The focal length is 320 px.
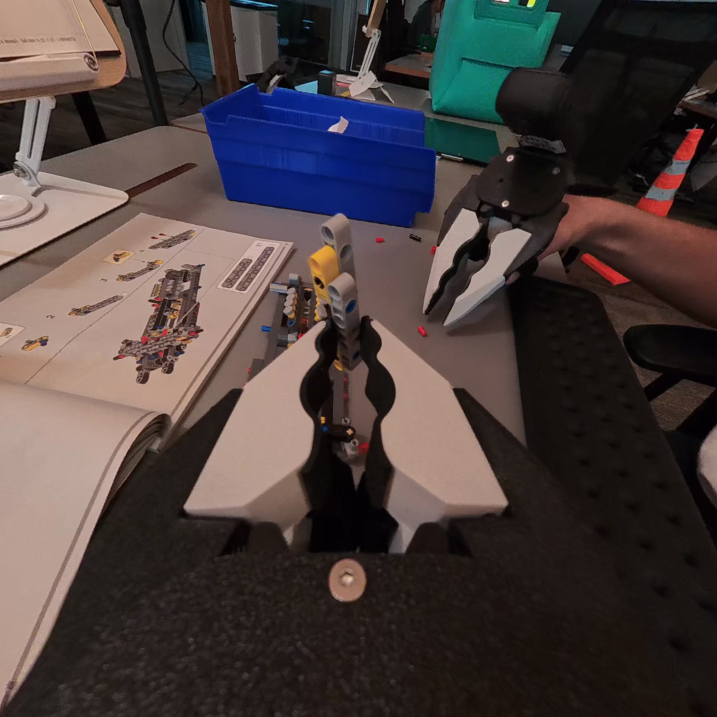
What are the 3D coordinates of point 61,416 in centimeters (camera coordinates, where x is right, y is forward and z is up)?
(-17.1, 17.9, -3.4)

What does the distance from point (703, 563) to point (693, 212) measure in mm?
4151

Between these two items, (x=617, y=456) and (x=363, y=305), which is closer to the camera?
(x=617, y=456)

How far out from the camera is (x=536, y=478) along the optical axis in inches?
2.78

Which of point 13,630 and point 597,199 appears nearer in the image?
point 13,630

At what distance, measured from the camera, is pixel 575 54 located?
3.385ft

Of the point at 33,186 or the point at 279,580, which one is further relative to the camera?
the point at 33,186

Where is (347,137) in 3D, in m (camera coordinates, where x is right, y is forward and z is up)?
(-0.014, 0.371, 0.258)

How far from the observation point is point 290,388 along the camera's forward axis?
9.6 cm

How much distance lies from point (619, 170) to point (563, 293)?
0.861m

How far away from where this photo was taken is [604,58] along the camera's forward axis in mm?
957

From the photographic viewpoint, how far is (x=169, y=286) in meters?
0.300

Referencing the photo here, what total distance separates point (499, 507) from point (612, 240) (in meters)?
0.373

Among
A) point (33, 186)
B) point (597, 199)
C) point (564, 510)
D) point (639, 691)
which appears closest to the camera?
point (639, 691)

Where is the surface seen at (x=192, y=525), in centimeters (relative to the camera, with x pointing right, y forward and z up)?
(-3.2, 6.0, -3.2)

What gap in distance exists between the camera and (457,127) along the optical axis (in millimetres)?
949

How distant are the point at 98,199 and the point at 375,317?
1.270 feet

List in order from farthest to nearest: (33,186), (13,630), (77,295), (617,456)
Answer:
(33,186), (77,295), (617,456), (13,630)

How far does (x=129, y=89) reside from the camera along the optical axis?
3.443 meters

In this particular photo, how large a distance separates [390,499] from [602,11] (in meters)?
1.566

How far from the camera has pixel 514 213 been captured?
0.277 metres

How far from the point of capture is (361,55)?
4975 millimetres

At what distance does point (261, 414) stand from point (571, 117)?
0.942ft
